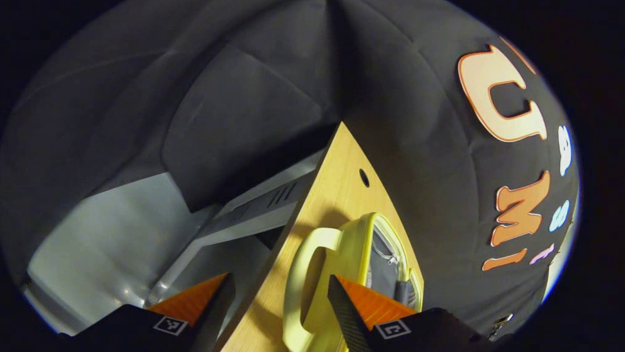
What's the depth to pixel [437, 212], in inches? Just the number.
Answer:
25.4
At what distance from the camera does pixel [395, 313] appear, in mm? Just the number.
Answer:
72
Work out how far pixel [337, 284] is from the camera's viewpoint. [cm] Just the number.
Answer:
11.6
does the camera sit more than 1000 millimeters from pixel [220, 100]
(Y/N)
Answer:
N
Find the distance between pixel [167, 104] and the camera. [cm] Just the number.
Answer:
44.5
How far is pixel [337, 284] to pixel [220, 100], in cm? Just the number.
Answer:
62.8
